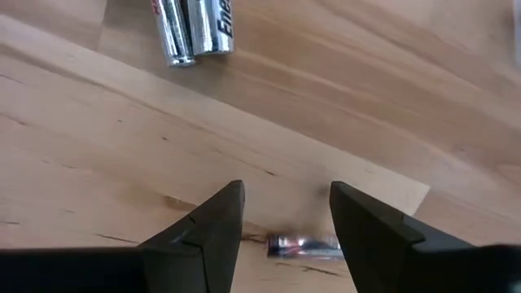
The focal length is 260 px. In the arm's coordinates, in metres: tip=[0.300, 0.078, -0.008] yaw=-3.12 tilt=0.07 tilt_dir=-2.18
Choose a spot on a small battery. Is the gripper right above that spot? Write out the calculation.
Small battery: at (303, 243)
Going straight down, the gripper lands at: (289, 186)
Offset right in the image ≈ 0.007 m
Offset up in the image ≈ -0.030 m
Image right, in the arm's axes = (cos(yaw), sin(yaw)) = (cos(-3.12), sin(-3.12)) = (-1.000, -0.022)
Image up, in the arm's axes = (-sin(yaw), cos(yaw)) = (0.022, -1.000)
Move = offset right · image right + offset up · image up = 0.007 · (-1.000, -0.022) + (-0.030) · (0.022, -1.000) = (-0.008, 0.030) m
Target = tip + move = (0.300, 0.078) + (-0.008, 0.030) = (0.292, 0.108) m
Distance to move = √((-0.008)² + 0.030²) = 0.031 m
Lined up (within 0.02 m)? 0.031 ≥ 0.02, so no
